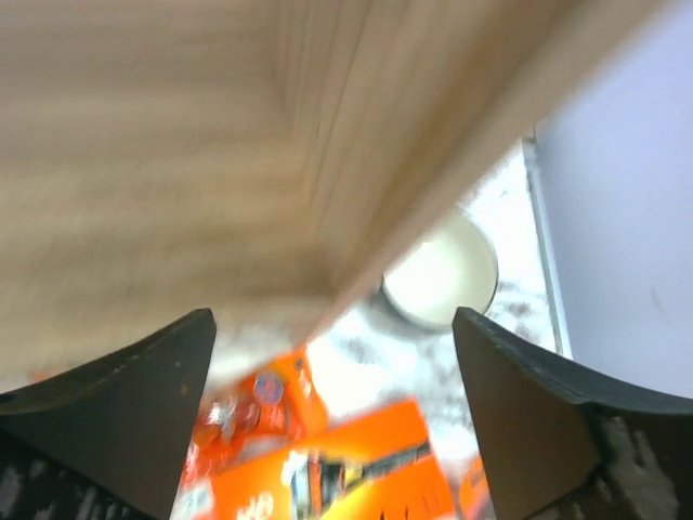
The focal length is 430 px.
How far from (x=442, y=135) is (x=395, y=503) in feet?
1.104

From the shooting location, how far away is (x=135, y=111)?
191 mm

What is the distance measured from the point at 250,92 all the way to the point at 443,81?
14.3 centimetres

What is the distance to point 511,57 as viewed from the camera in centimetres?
6.9

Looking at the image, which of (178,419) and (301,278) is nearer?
(178,419)

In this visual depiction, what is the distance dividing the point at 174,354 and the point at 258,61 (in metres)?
0.158

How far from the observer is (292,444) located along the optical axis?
1.113ft

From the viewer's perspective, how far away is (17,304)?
0.158 m

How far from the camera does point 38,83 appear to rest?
18.4 centimetres

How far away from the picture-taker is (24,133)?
17.6cm

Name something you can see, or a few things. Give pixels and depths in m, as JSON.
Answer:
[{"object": "small white round cup", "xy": [439, 276], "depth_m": 0.400}, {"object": "razor pack", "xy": [357, 466], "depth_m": 0.345}]

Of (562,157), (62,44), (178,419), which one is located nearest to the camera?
(178,419)

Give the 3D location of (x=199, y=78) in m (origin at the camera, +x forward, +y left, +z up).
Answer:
(0.203, 0.072, 0.088)

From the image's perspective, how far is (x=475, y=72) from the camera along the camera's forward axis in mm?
77

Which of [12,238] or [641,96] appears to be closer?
[12,238]

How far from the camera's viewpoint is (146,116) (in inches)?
7.53

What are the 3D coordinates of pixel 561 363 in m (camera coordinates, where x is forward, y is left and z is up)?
(0.092, -0.046, -0.022)

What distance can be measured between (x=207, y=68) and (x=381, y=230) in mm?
140
